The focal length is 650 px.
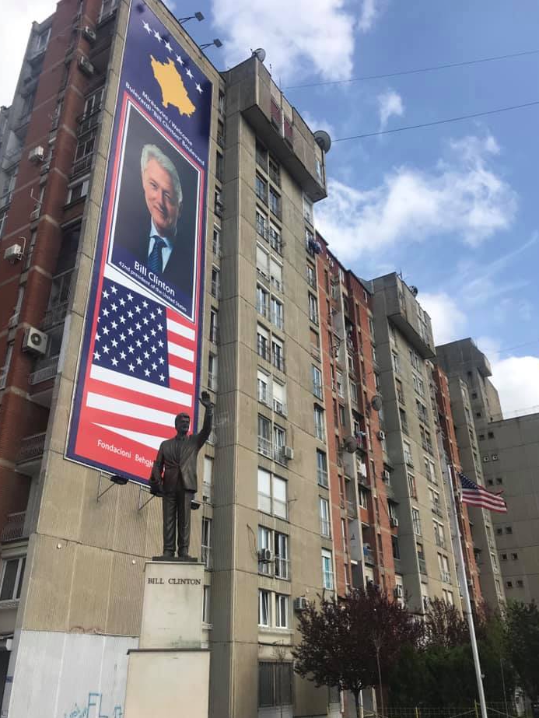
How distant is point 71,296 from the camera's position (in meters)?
30.2

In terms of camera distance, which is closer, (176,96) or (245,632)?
(245,632)

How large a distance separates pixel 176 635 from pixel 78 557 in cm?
1425

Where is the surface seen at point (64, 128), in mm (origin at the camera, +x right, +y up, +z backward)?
(-11555, 13006, -37031)

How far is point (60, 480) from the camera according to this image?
87.1 ft

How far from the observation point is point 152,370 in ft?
107

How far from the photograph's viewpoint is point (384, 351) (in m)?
64.1

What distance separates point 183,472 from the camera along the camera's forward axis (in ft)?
49.5

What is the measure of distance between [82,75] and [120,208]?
10.8 m

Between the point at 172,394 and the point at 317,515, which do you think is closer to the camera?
the point at 172,394

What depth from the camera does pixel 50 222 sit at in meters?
34.3

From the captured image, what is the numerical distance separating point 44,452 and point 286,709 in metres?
18.5

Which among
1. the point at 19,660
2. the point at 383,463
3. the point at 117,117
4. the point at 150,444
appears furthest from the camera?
the point at 383,463

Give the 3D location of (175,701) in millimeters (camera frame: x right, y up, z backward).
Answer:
(-1815, -6602, -12622)

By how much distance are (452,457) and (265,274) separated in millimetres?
40579

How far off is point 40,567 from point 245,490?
42.2ft

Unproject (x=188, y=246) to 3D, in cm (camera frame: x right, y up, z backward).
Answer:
(-475, 663, -3852)

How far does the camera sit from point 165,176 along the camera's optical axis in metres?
38.6

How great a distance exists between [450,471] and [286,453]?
1429 centimetres

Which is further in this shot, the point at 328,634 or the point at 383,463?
the point at 383,463

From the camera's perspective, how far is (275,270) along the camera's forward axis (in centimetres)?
4657

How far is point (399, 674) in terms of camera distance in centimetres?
3269

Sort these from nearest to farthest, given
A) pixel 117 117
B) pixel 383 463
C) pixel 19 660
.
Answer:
pixel 19 660 < pixel 117 117 < pixel 383 463
